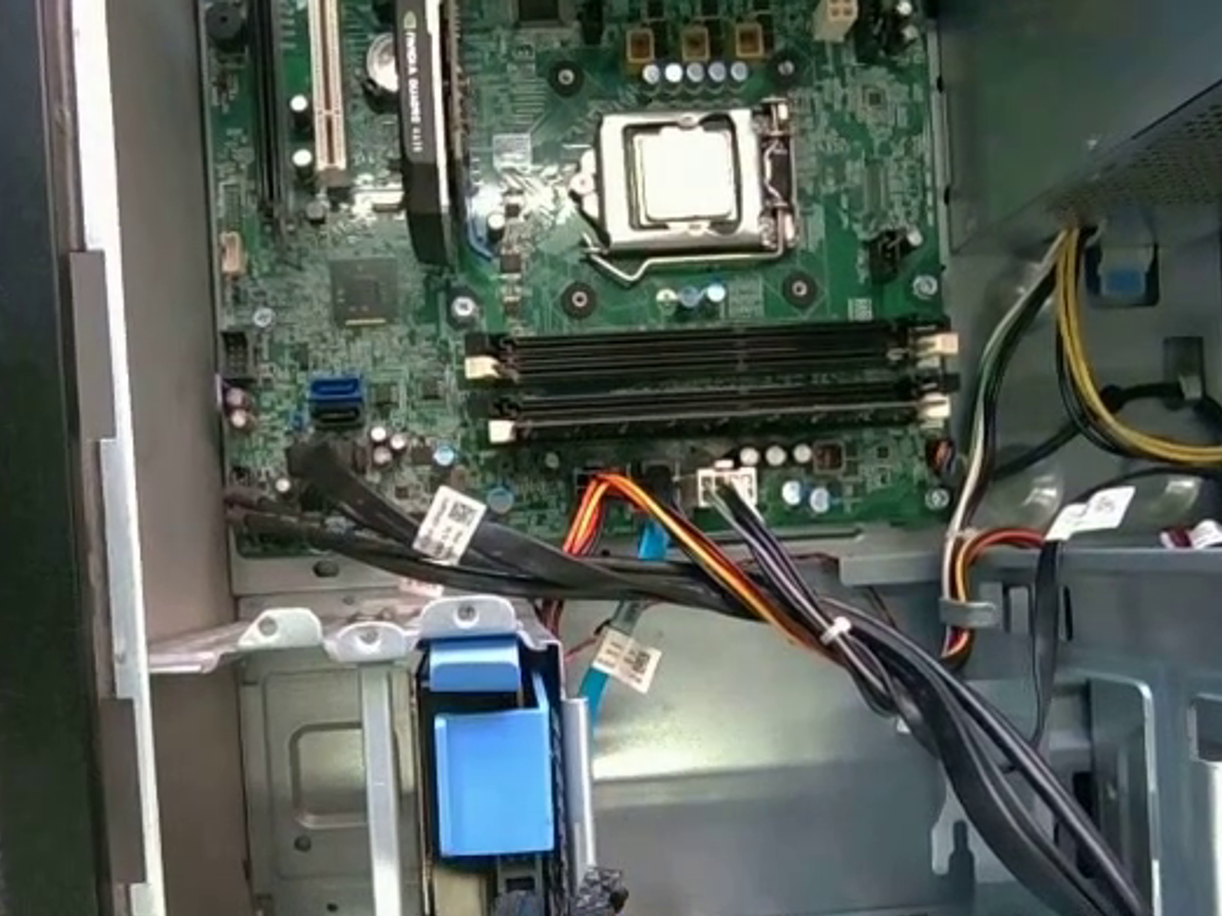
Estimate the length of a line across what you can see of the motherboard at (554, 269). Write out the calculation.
True size ~ 24.4 cm
Opposite edges: (218, 269), (940, 269)
Size in the image = 940 - 218 = 722 px
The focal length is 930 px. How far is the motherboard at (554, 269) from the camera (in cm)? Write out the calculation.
Distance = focal length * true size / size in the image = 930 * 24.4 / 722 = 31.4 cm
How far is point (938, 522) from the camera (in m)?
0.324
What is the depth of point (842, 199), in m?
0.314
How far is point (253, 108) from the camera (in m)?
0.308
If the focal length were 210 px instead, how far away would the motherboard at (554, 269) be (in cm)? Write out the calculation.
Distance = focal length * true size / size in the image = 210 * 24.4 / 722 = 7.1 cm
